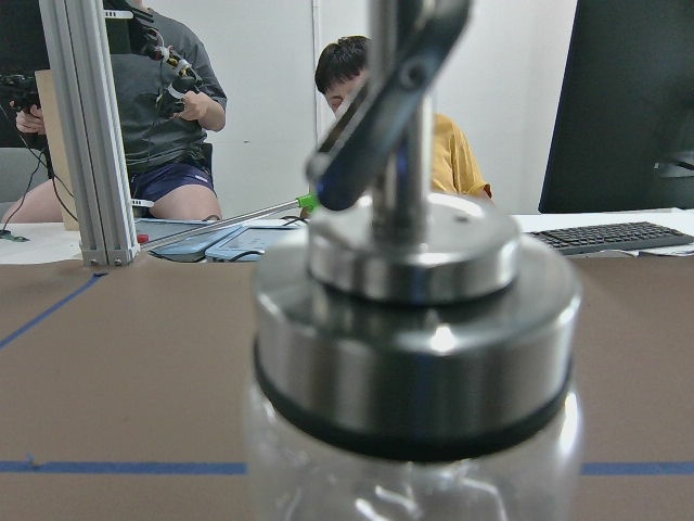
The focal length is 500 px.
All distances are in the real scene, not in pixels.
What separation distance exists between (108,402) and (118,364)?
60mm

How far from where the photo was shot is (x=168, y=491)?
28.6cm

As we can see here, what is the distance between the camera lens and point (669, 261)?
65.9 cm

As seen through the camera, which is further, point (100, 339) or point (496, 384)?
point (100, 339)

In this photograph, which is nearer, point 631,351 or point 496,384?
point 496,384

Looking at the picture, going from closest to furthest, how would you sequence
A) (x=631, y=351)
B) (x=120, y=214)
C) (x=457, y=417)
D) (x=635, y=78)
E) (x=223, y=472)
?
(x=457, y=417) → (x=223, y=472) → (x=631, y=351) → (x=120, y=214) → (x=635, y=78)

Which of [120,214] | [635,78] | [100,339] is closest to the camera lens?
[100,339]

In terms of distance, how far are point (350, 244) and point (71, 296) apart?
0.498 meters

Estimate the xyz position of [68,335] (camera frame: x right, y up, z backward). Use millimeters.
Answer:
(-268, -74, -481)

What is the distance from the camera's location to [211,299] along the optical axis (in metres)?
0.561

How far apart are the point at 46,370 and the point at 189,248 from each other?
607 mm

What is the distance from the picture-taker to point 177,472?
30.0 cm

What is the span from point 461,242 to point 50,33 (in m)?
0.596

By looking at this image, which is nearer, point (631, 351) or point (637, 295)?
point (631, 351)

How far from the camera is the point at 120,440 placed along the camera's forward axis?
1.083ft

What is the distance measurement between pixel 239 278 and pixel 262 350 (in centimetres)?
42.5

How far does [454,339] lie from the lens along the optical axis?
0.186 meters

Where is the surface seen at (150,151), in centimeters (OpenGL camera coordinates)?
(-63.8, 34.6, -161.5)

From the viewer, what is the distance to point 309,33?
2.342 m

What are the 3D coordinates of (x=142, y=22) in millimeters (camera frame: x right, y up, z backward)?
(-487, 560, -1185)

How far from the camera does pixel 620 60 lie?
2.282ft

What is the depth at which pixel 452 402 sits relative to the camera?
0.190 metres

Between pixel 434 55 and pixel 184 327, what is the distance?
1.325 feet
